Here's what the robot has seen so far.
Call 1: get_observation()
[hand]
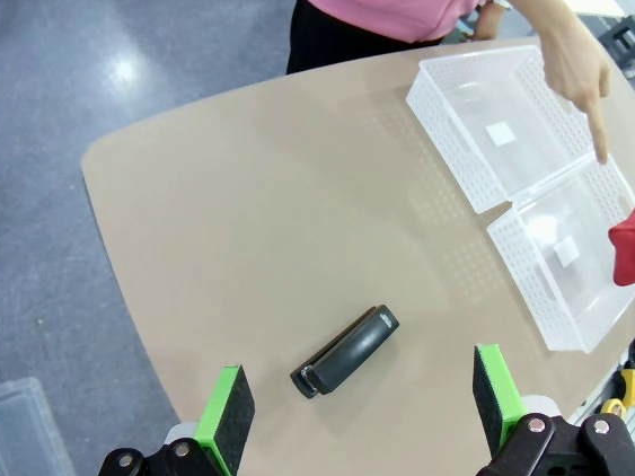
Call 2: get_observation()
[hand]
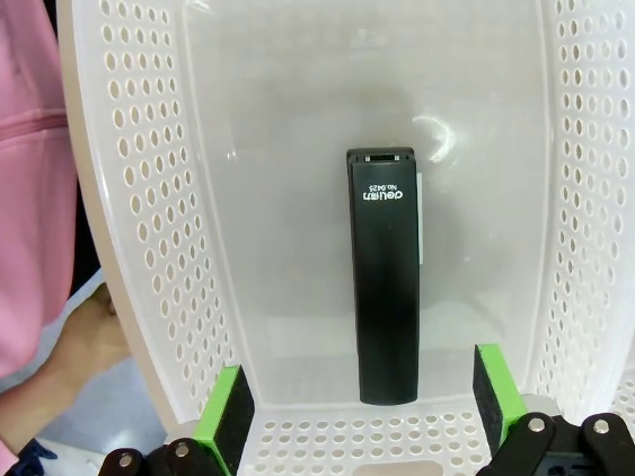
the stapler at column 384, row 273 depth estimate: 0.172 metres
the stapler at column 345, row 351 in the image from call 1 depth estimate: 0.374 metres
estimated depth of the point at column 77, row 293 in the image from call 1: 1.167 metres
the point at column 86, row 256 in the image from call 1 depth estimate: 1.215 metres
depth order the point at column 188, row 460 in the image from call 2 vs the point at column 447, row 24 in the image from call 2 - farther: The point at column 447, row 24 in the image from call 2
